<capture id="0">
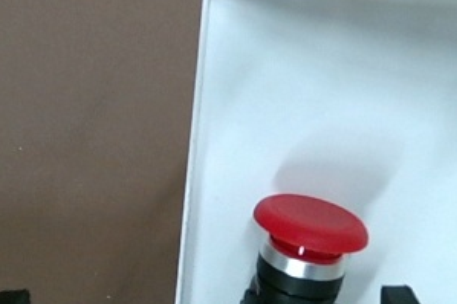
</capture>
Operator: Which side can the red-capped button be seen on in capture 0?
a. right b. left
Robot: a
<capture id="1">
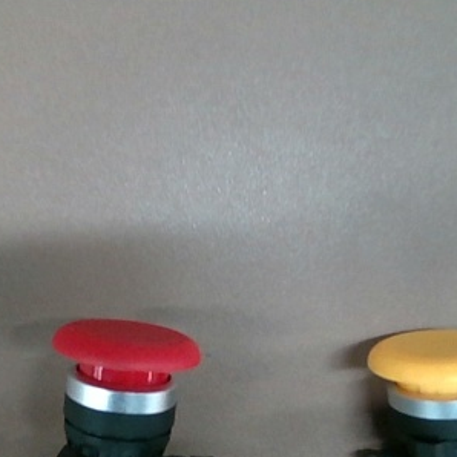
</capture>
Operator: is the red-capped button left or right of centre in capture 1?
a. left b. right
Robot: a
